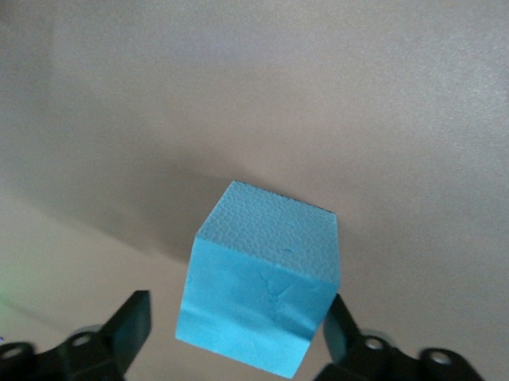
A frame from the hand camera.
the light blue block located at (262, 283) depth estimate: 121 mm
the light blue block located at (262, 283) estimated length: 80 mm
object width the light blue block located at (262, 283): 57 mm
